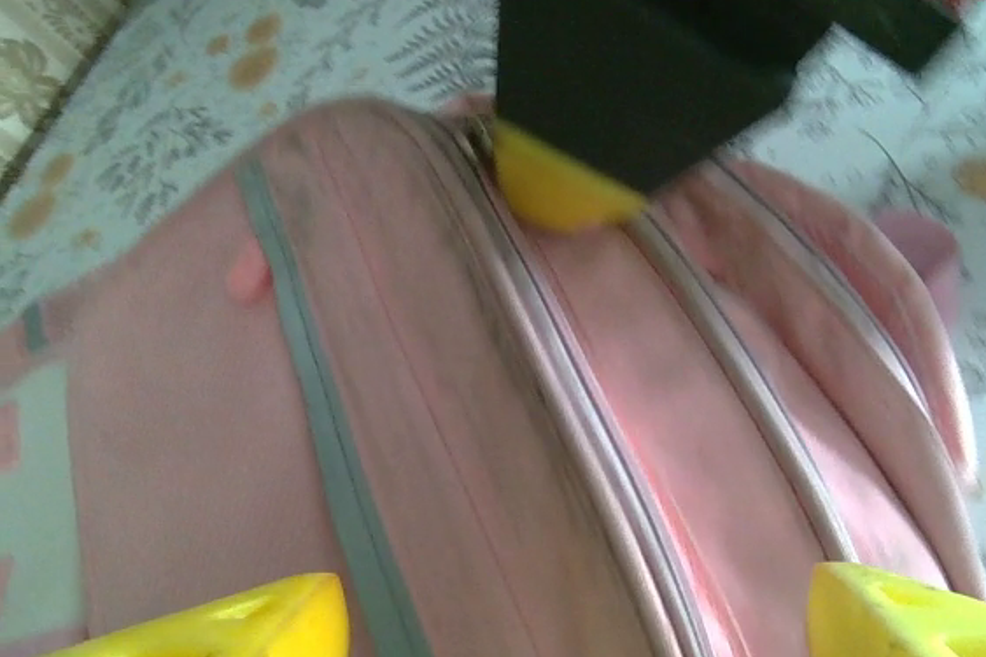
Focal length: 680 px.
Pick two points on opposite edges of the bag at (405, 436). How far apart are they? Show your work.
True size ≈ 28.4 cm
Edge pixels: (23, 436), (971, 436)
Apparent size = 971 − 23 = 948 px
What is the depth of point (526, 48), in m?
0.120
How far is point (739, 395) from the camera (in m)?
0.150
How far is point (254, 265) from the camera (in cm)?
18.7
